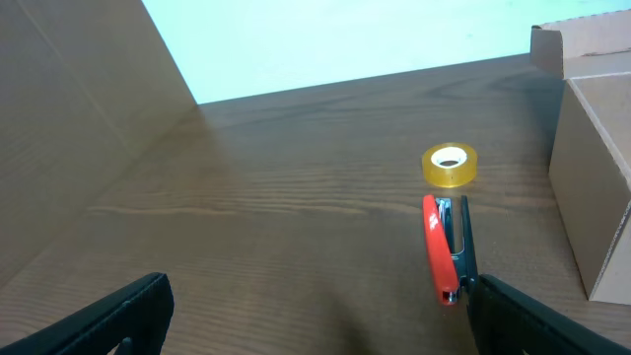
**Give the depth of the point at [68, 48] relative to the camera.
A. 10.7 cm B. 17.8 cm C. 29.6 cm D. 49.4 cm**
D

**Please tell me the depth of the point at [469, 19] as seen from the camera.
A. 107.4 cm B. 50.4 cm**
B

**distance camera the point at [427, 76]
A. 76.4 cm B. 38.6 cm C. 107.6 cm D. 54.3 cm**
D

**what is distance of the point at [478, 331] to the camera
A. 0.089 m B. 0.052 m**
A

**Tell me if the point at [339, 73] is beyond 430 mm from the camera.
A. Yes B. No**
A

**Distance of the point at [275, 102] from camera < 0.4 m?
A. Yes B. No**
B

